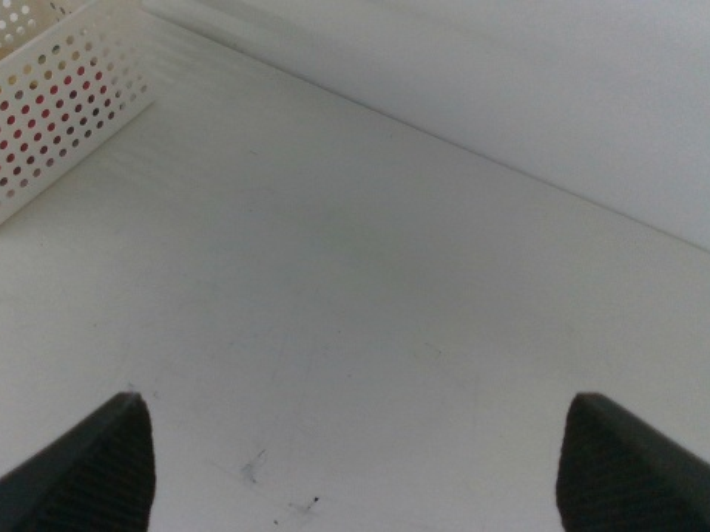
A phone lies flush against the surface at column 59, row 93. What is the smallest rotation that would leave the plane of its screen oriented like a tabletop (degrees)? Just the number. 82
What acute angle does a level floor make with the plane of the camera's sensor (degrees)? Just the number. 37
